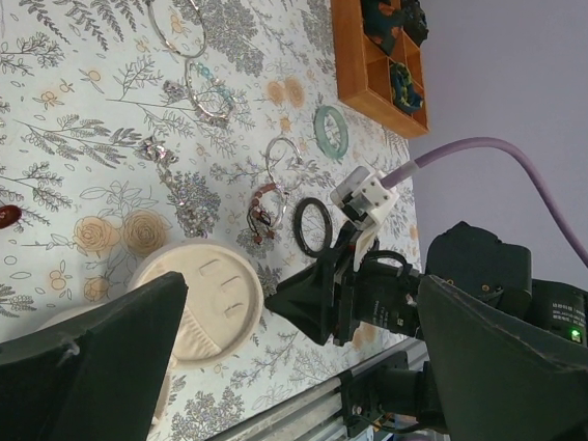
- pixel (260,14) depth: 0.491 m
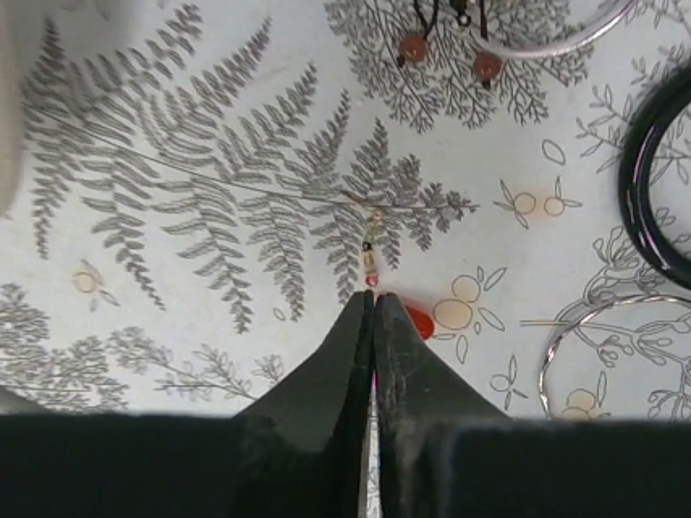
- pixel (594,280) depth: 0.198 m
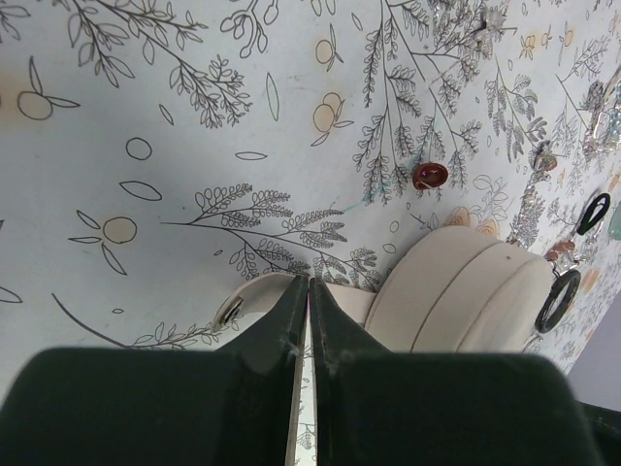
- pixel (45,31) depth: 0.077 m
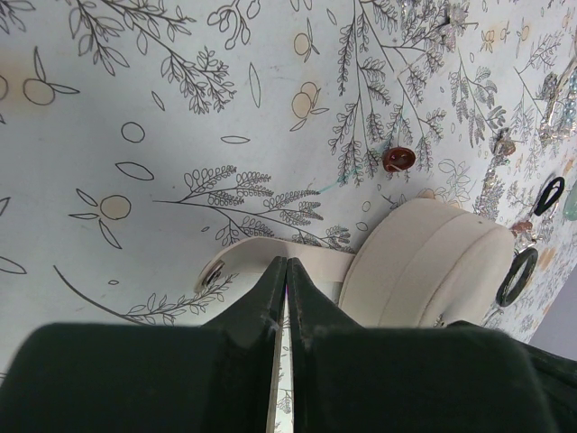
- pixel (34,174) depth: 0.088 m
